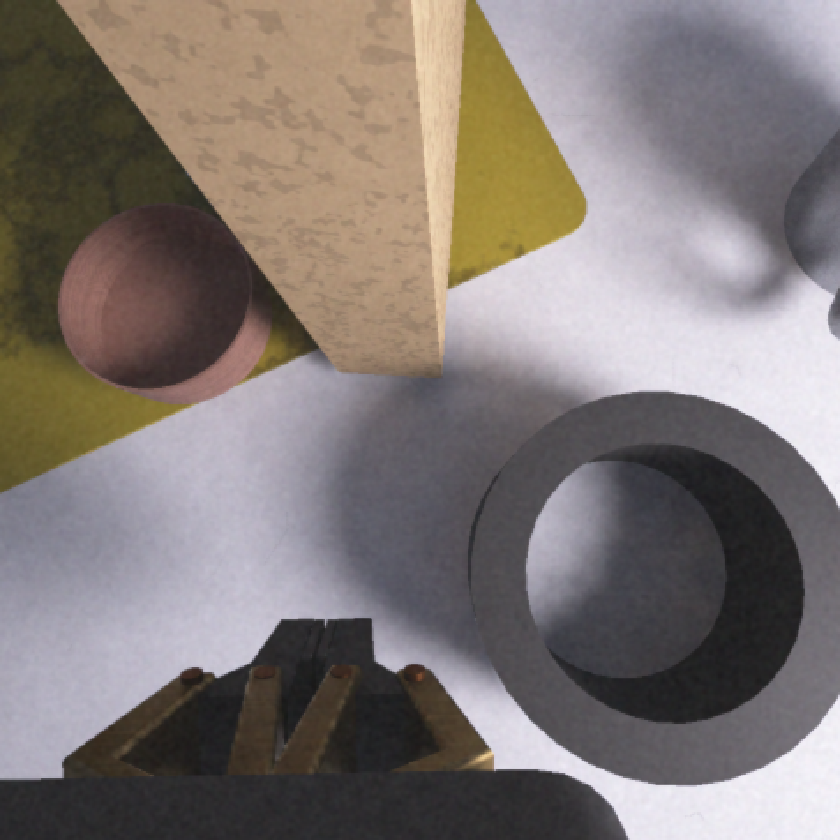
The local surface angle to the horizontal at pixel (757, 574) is 90 degrees.
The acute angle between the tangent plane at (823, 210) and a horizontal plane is 86 degrees.
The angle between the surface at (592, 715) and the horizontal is 0 degrees.
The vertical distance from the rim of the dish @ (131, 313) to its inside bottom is 2.3 cm.
